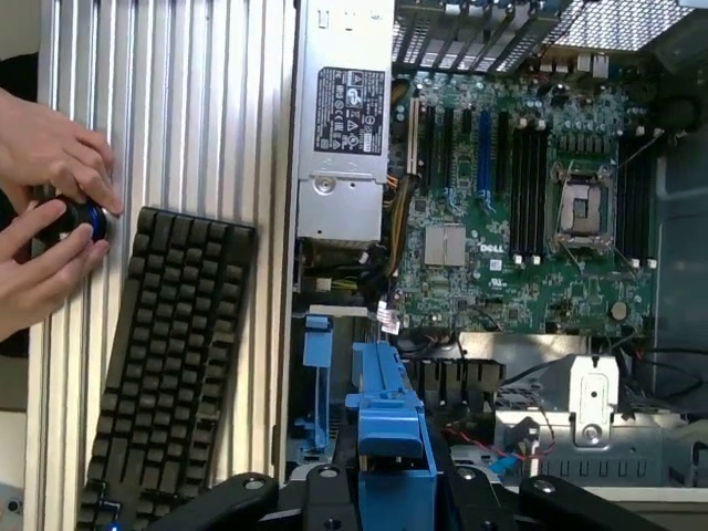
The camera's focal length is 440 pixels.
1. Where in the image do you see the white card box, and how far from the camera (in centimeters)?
I don't see a white card box.
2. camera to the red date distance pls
This photo doesn't show any red date.
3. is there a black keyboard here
yep
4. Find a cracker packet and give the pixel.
There isn't a cracker packet in this view.
